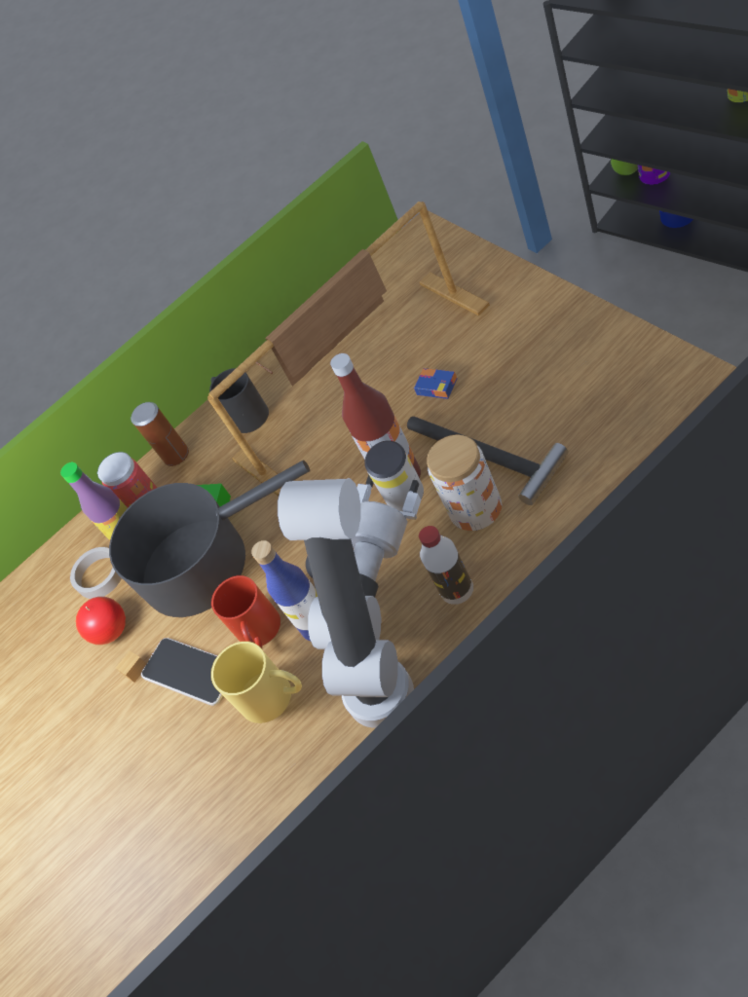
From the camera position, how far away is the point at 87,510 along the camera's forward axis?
1.87 metres

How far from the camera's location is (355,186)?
2309mm

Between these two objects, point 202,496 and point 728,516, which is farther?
point 202,496

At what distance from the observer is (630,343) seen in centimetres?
189.4

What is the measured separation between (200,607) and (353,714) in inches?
14.40

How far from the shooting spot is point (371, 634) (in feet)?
5.08

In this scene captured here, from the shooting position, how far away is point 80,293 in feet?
12.54

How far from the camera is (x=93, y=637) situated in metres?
1.84

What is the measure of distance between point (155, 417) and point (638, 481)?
0.89 metres

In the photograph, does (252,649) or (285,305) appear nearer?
(252,649)

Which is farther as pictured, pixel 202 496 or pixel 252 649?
pixel 202 496

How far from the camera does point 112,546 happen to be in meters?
1.86

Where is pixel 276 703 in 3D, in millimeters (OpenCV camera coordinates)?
(-148, 310, 1678)

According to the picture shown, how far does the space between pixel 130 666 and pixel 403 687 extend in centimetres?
47.6

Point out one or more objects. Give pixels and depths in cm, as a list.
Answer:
- mug [244, 673]: 173.1 cm
- phone [183, 671]: 179.3 cm

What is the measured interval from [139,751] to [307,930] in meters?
0.40

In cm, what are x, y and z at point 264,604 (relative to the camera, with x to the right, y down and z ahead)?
(-17.2, 16.6, 174.3)

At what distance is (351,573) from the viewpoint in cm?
149.3
